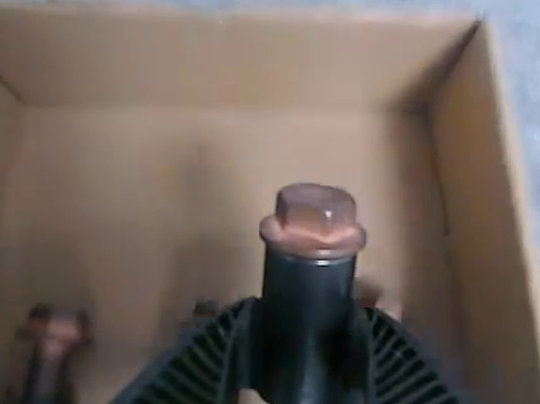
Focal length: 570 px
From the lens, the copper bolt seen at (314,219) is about 10.8cm away.
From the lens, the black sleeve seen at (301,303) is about 11.1cm away.
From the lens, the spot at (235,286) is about 18.1cm away.
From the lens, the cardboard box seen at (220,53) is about 17.6cm away.
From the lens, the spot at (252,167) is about 19.6cm away.
